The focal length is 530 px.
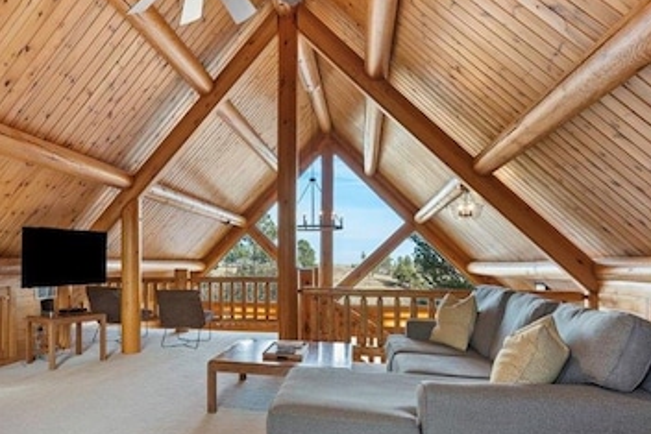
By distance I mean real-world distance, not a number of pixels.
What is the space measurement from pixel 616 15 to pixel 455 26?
4.15ft

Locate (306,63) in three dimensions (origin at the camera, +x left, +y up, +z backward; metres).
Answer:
(0.31, 1.91, -6.93)

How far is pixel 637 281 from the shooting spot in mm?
4709

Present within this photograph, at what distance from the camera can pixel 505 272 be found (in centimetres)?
815

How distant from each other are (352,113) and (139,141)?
12.7 feet

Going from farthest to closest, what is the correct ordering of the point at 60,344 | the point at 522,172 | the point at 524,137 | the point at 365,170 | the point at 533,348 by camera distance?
the point at 365,170
the point at 60,344
the point at 522,172
the point at 524,137
the point at 533,348

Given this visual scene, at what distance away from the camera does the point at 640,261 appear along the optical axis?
4.59m

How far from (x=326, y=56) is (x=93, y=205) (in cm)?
317

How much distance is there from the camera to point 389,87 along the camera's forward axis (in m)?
5.60

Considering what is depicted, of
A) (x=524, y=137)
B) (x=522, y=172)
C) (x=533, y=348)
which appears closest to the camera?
(x=533, y=348)

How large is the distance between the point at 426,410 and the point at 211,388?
6.42 feet

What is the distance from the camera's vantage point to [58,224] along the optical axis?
5.69 metres

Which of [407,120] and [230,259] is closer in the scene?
[407,120]

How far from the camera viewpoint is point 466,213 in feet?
21.5

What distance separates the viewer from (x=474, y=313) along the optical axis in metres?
4.36

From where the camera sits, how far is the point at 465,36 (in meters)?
3.99

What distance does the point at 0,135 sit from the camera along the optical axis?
12.4 ft

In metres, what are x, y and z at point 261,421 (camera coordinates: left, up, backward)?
(0.45, -1.41, -3.51)

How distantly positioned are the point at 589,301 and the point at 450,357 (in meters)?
2.28

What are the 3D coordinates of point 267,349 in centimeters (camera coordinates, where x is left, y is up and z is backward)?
(49, -108, -420)

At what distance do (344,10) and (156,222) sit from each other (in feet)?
15.2

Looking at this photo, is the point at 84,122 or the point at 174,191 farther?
the point at 174,191

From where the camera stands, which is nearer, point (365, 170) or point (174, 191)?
point (174, 191)
